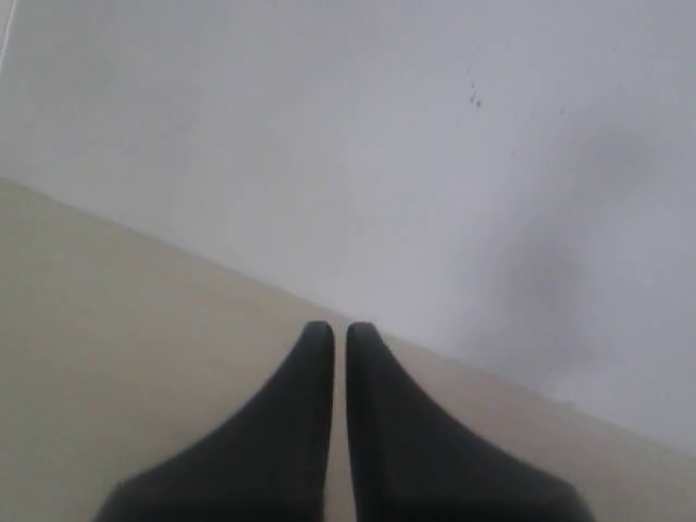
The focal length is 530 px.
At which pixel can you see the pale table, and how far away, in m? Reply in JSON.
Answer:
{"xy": [131, 358], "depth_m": 0.485}

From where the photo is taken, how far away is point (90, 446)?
378 mm

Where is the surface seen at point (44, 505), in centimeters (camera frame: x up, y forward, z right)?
(-16.2, 32.5, -18.2)

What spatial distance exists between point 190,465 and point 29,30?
68.0cm

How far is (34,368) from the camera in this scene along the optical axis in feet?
1.402

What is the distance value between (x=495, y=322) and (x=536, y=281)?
0.074m

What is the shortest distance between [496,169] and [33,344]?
1.611 ft

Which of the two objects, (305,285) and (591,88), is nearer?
(591,88)

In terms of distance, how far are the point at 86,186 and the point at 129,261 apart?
0.107m

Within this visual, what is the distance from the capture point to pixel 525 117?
0.589 meters

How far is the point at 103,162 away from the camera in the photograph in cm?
64.6

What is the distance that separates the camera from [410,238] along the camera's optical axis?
2.132 ft

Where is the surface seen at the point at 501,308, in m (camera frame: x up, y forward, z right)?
(-0.090, 0.673, 0.196)

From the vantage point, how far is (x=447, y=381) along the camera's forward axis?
687mm

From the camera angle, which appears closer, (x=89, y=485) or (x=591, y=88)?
(x=89, y=485)

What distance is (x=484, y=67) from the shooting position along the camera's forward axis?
576 mm

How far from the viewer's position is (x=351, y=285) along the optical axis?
678mm

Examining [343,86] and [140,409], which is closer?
[140,409]
